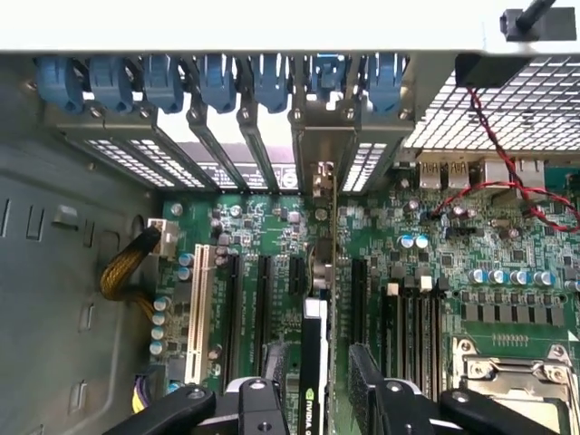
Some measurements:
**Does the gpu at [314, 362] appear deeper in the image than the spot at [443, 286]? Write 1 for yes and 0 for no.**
0

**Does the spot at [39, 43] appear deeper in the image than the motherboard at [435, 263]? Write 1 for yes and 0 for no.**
0

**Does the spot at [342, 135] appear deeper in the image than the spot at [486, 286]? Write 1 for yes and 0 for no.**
0

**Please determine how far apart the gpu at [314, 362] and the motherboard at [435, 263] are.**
12.1 cm

